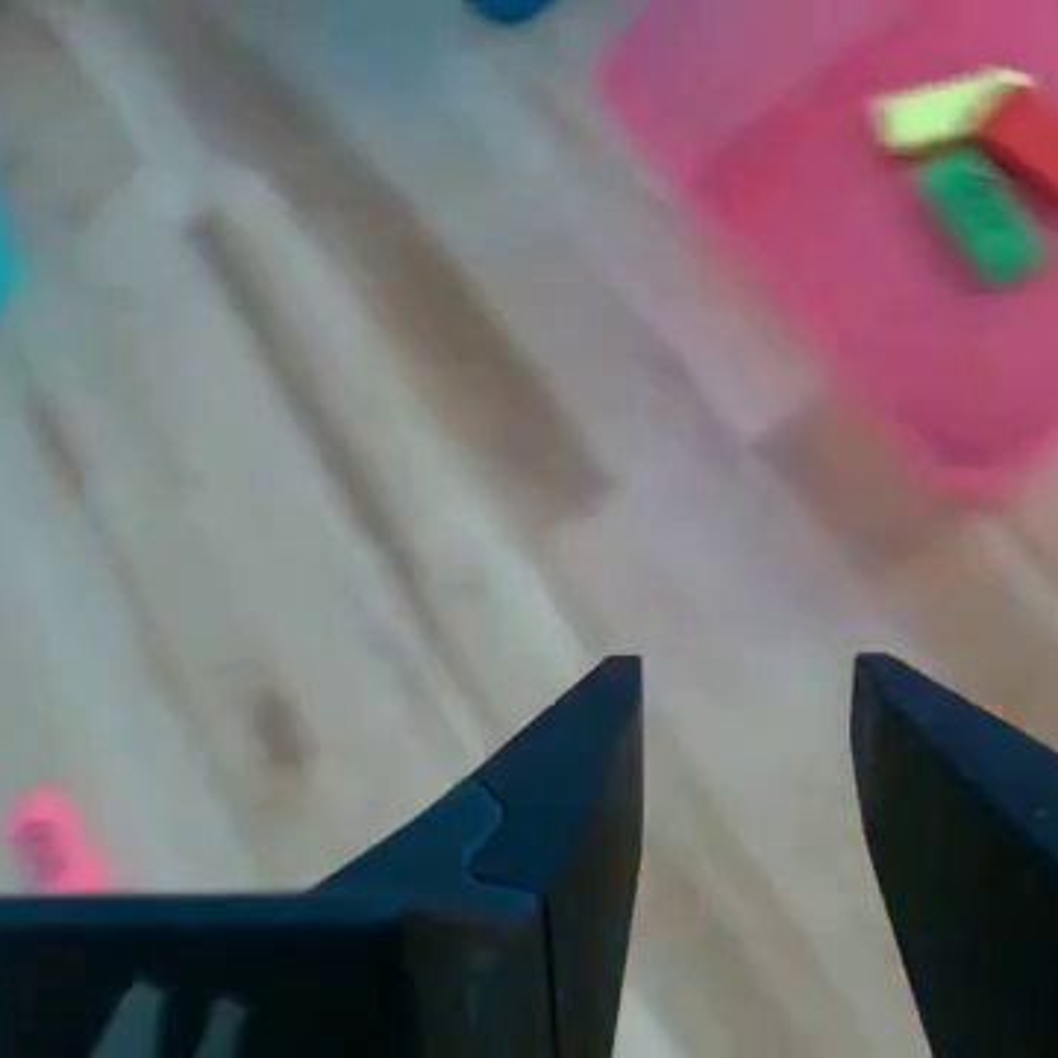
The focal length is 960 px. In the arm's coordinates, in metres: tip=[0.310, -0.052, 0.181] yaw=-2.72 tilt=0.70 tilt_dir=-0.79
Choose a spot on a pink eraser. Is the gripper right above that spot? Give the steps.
Pink eraser: at (45, 833)
Going straight down, the gripper lands at: (888, 767)
Error right in the picture ≈ -0.310 m
Error up in the picture ≈ -0.021 m
Picture right, in the arm's axes = (cos(yaw), sin(yaw)) = (cos(-2.72), sin(-2.72)) = (-0.912, -0.409)
Picture up, in the arm's axes = (-sin(yaw), cos(yaw)) = (0.409, -0.912)
Move = error right * picture right + error up * picture up = -0.310 * (-0.912, -0.409) + (-0.021) * (0.409, -0.912) = (0.274, 0.146) m
Target = tip + move = (0.310, -0.052) + (0.274, 0.146) = (0.584, 0.094) m
Length of the move = sqrt(0.274^2 + 0.146^2) = 0.310 m
Lined up (within 0.02 m)? 0.310 >= 0.02, so no
